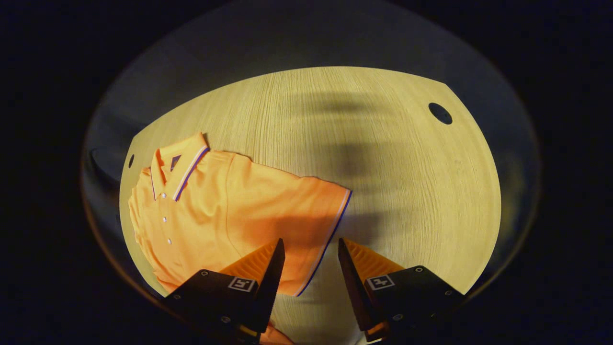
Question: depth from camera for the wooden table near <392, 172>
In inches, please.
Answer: 6.1

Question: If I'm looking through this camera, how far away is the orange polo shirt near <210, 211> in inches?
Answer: 6.3

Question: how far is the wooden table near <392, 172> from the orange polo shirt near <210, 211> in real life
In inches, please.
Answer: 8.8

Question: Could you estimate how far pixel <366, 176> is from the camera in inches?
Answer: 6.2

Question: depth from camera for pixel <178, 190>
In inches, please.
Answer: 6.7

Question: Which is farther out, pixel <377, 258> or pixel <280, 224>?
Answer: pixel <280, 224>

